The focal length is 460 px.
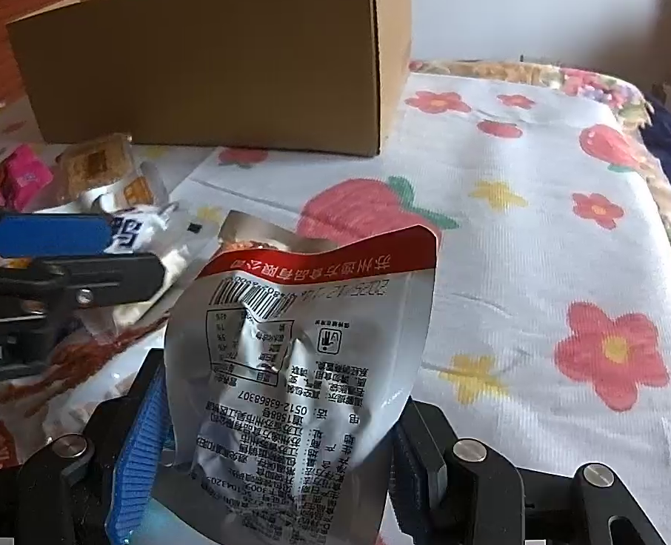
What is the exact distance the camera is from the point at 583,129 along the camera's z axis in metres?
0.31

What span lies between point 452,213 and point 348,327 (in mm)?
162

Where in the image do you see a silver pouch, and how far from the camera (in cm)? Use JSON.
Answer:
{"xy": [295, 396], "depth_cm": 8.6}

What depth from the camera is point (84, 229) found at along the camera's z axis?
0.17 m

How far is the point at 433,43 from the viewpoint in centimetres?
176.4

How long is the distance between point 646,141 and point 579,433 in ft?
3.31

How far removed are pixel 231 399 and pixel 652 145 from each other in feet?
3.59

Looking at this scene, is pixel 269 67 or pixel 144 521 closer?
pixel 144 521

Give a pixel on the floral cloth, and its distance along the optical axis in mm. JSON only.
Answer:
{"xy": [540, 255], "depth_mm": 206}

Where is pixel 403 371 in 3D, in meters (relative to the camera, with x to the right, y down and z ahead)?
(0.013, 0.019, 0.085)

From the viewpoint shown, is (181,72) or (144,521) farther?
(181,72)

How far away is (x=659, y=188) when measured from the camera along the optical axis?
68.2 cm

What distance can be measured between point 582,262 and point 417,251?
5.89 inches

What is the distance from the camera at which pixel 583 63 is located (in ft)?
5.28

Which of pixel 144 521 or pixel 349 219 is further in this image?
pixel 349 219

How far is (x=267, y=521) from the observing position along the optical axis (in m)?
0.09

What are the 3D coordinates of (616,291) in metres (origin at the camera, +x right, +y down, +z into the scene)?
(0.133, 0.011, 0.186)

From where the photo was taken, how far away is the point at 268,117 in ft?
0.91

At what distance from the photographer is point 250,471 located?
0.09m
